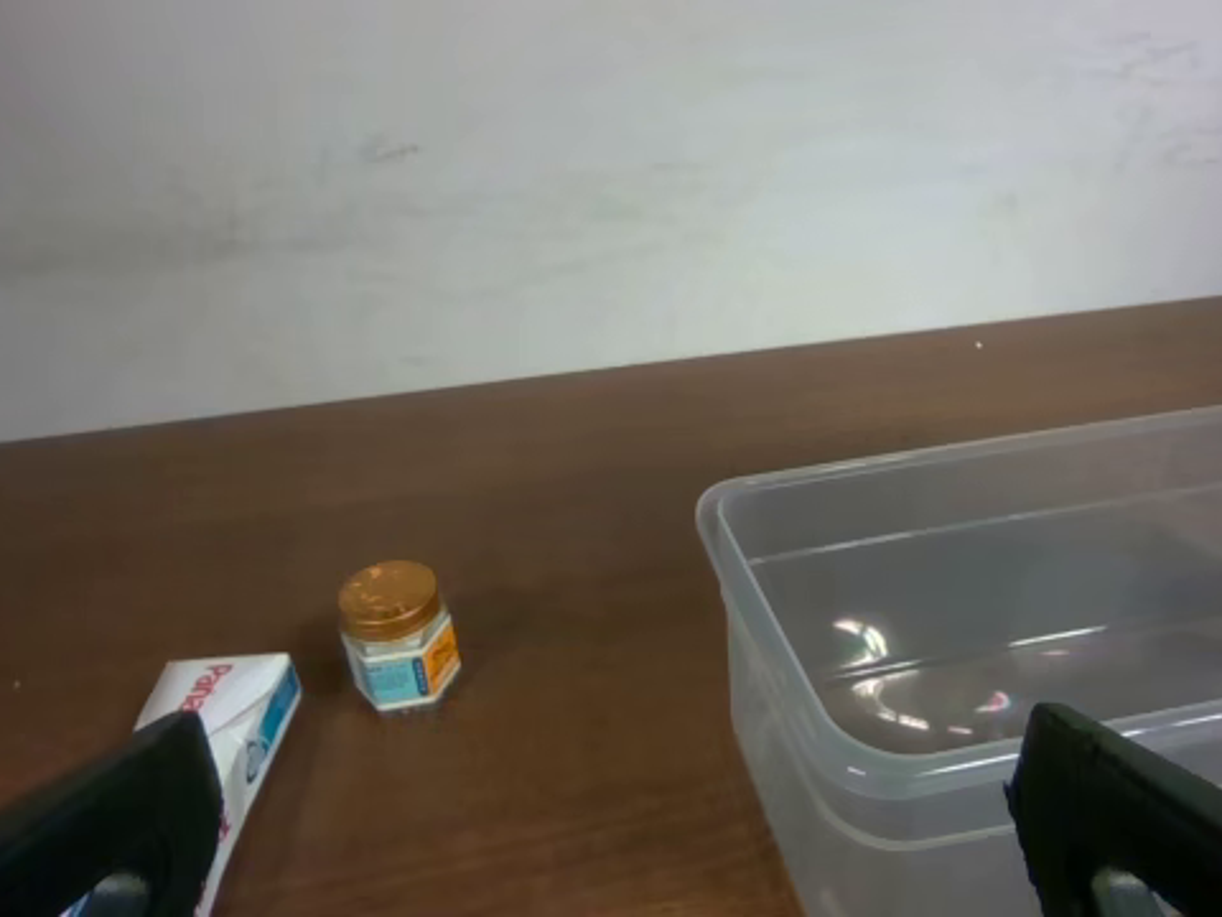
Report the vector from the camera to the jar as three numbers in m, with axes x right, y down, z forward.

(-0.087, 0.067, 0.318)

